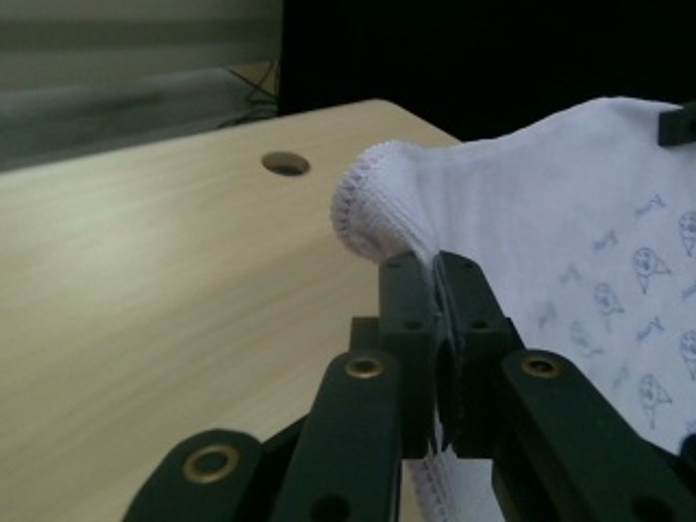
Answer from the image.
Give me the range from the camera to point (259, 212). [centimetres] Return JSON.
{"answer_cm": 41.6}
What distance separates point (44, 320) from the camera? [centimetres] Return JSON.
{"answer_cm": 29.5}
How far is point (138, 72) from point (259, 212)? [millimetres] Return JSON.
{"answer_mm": 1360}
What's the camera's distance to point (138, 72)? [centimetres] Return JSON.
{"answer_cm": 152.0}
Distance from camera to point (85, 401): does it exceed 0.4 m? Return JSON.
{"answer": false}
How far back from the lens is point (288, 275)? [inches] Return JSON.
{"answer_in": 14.4}
